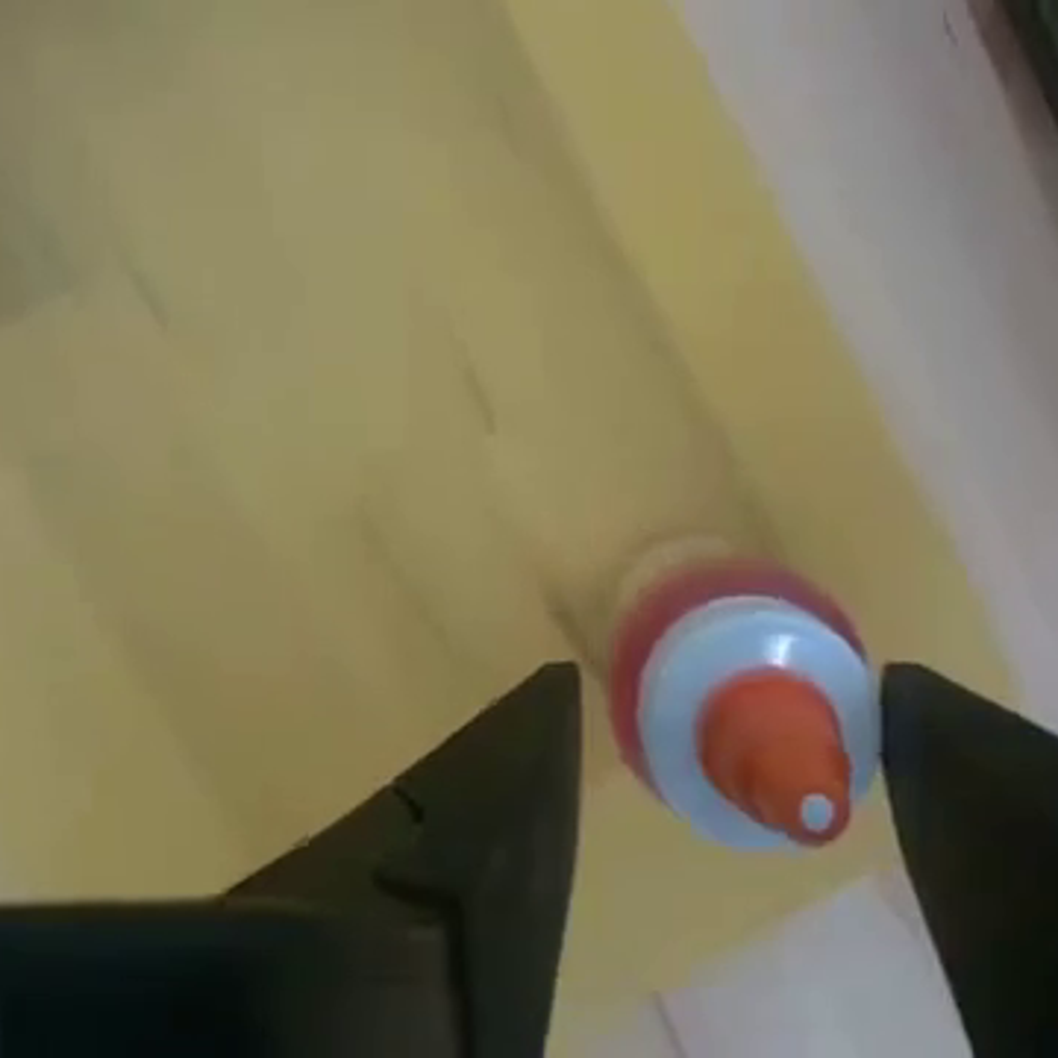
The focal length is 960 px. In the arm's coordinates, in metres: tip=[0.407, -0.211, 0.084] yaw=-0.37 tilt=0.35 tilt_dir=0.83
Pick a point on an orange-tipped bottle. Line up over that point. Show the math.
Orange-tipped bottle: at (745, 721)
Spot straight below the gripper: (734, 695)
Error right in the picture ≈ 0.001 m
Error up in the picture ≈ -0.002 m
Picture right, in the arm's axes = (cos(yaw), sin(yaw)) = (cos(-0.37), sin(-0.37)) = (0.932, -0.362)
Picture up, in the arm's axes = (-sin(yaw), cos(yaw)) = (0.362, 0.932)
Move = error right × picture right + error up × picture up = 0.001 × (0.932, -0.362) + (-0.002) × (0.362, 0.932) = (0.000, -0.002) m
New position = tip + move = (0.407, -0.211) + (0.000, -0.002) = (0.407, -0.213) m
Distance to move = √(0.000² + (-0.002)²) = 0.002 m
Lined up before the move (within 0.02 m)? 0.002 < 0.02, so yes
